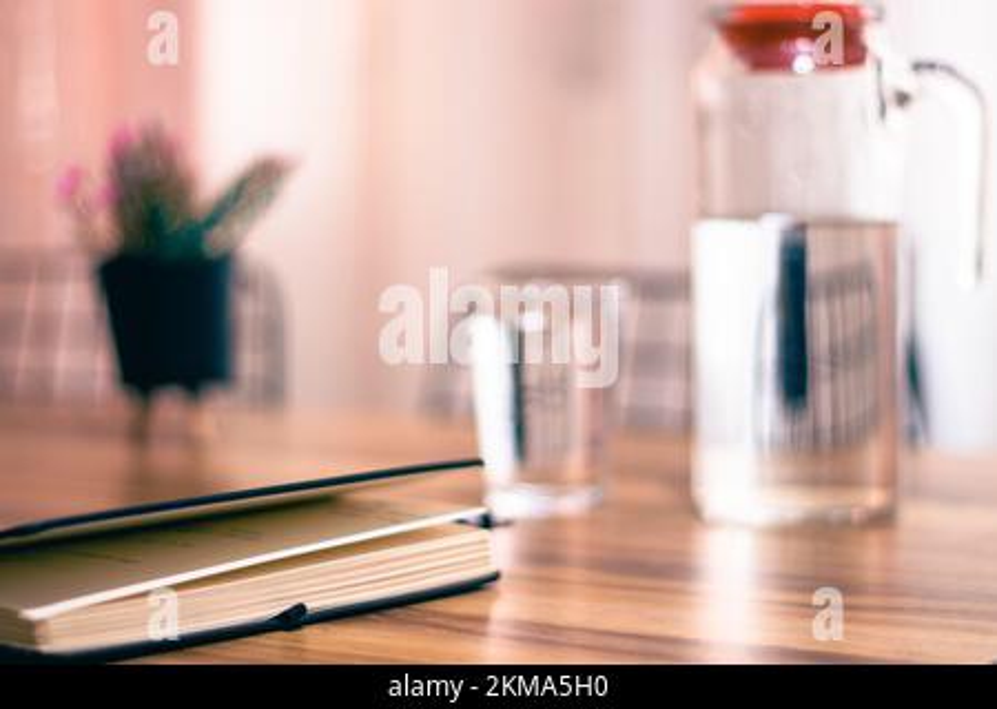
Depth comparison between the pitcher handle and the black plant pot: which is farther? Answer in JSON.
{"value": "black plant pot"}
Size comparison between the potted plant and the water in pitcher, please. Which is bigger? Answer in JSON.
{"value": "potted plant"}
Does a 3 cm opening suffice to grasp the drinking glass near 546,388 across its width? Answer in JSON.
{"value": false}
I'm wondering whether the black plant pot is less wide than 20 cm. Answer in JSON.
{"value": true}
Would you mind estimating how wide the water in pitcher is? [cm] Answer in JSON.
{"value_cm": 8.9}
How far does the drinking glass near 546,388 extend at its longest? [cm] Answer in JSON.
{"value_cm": 11.6}
